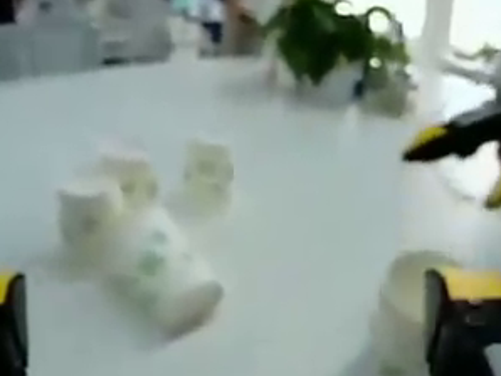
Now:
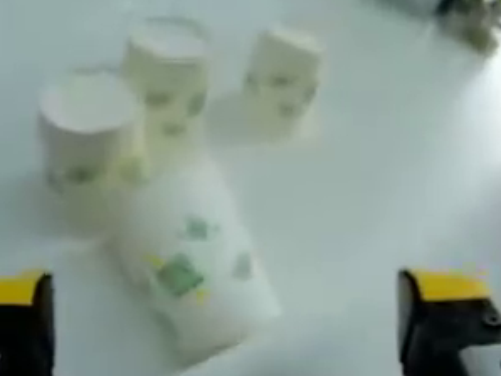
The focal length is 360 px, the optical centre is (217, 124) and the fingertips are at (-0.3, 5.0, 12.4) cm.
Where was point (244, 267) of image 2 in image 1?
[190, 258]
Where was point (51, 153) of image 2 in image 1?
[66, 211]
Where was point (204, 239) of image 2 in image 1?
[163, 241]
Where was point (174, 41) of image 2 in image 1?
[129, 151]
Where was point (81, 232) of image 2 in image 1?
[87, 274]
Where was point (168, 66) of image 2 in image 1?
[130, 165]
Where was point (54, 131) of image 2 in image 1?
[68, 198]
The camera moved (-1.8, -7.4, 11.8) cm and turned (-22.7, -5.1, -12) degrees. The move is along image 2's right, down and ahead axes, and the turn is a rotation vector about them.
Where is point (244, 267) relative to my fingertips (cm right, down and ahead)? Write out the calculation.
Match in image 1: (190, 258)
Lens distortion: small
Corrected for the turn = (190, 258) rotated by (22.7, 5.1, 12) degrees = (212, 106)
Parallax in y = 106 − 267 = -161 px
Pixels from centre = 106 − 124 = -18 px
Depth = (focal length × move down − pixels from centre × move ahead) / parallax = (360 × (-7.4) − (-18) × 11.8) / (-161) = (-2664 − (-212.4)) / (-161) = -2451.6 / (-161) = 15.2 cm
Right of the camera ≈ 1.2 cm
Down from the camera ≈ 6.4 cm
Offset = (right, down, depth) − fingertips = (1.2, 6.4, 15.2) − (-0.3, 5.0, 12.4) = (1.5, 1.4, 2.8) cm
Between the fingers? no
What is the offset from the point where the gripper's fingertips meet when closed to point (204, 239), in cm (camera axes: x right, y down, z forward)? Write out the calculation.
Match in image 1: (163, 241)
Lens distortion: small
Corrected for the turn = (163, 241) rotated by (22.7, 5.1, 12) degrees = (190, 85)
Parallax in y = 85 − 239 = -154 px
Pixels from centre = 85 − 124 = -39 px
Depth = (focal length × move down − pixels from centre × move ahead) / parallax = (360 × (-7.4) − (-39) × 11.8) / (-154) = (-2664 − (-460.2)) / (-154) = -2203.8 / (-154) = 14.3 cm
Right of the camera ≈ -0.6 cm
Down from the camera ≈ 4.7 cm
Offset = (right, down, depth) − fingertips = (-0.6, 4.7, 14.3) − (-0.3, 5.0, 12.4) = (-0.3, -0.3, 1.9) cm
Between the fingers? no
